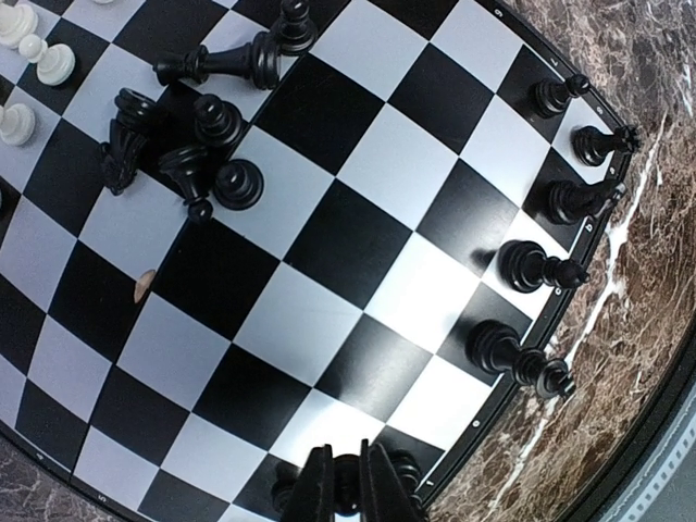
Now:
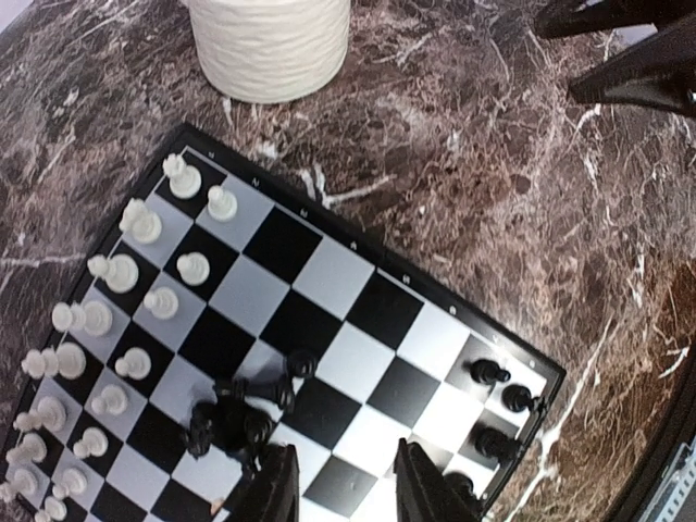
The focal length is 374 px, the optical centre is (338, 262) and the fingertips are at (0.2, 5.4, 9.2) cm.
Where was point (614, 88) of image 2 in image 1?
out of view
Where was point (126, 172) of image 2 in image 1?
out of view
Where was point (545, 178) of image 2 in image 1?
out of view
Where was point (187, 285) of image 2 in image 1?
out of view
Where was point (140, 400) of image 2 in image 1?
[51, 121]
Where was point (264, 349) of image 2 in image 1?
[238, 23]
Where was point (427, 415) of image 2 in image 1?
[479, 138]
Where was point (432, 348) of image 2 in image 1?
[476, 50]
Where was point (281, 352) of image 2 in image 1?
[261, 25]
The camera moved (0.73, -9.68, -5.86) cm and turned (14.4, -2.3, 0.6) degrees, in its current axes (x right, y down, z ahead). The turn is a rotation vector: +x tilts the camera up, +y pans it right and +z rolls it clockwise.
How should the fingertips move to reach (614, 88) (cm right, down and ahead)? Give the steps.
Match in image 1: out of view, so can't triangulate
Depth ~ 12.2 cm
Right of the camera ~ 12.3 cm
Down from the camera ~ -7.7 cm
From the fingertips = (right, down, depth) - fingertips = (12.3, -7.7, 12.2) - (0.2, 5.4, 9.2) = (12.1, -13.1, 3.0) cm
Is that point where the fingertips would close? no
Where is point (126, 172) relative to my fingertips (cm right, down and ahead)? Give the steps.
Match in image 1: out of view, so can't triangulate
Depth ~ 20.6 cm
Right of the camera ~ -13.4 cm
Down from the camera ~ -5.7 cm
From the fingertips = (right, down, depth) - fingertips = (-13.4, -5.7, 20.6) - (0.2, 5.4, 9.2) = (-13.6, -11.1, 11.4) cm
Is that point where the fingertips would close? no
